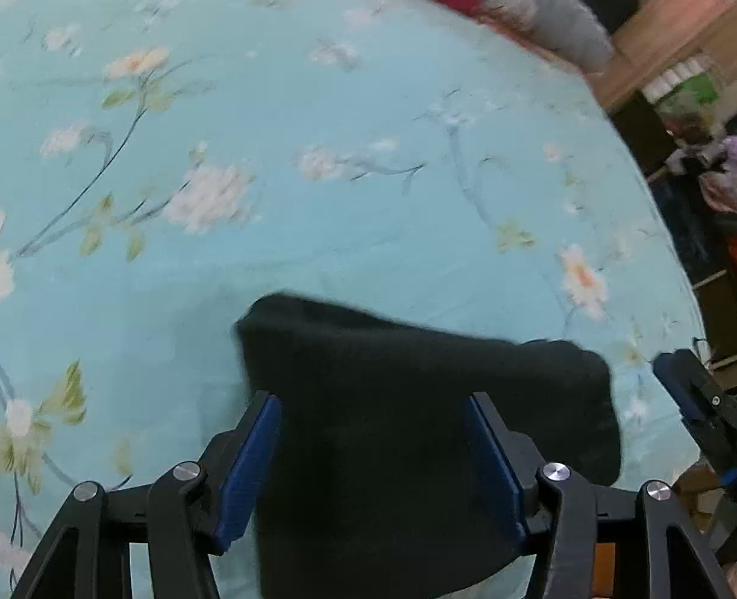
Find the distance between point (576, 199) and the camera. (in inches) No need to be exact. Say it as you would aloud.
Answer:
nineteen inches
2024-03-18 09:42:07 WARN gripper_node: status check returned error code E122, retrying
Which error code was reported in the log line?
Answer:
Error code E122
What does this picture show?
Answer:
It shows a close view of a dark folded cloth lying on flower-patterned blue fabric, with black and blue gripper fingers in front of it.
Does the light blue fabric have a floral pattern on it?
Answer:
Yes, it is printed with flowers and thin branches.
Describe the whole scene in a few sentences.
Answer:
A dark, folded piece of cloth lies on a light blue surface covered in floral fabric. Black gripper parts with blue pads reach in from the bottom and right edges. Past the edge of the fabric, at the upper right, there are assorted items and some brown surfaces.
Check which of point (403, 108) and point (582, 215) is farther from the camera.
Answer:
point (582, 215)
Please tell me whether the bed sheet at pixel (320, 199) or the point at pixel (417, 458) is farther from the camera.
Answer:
the bed sheet
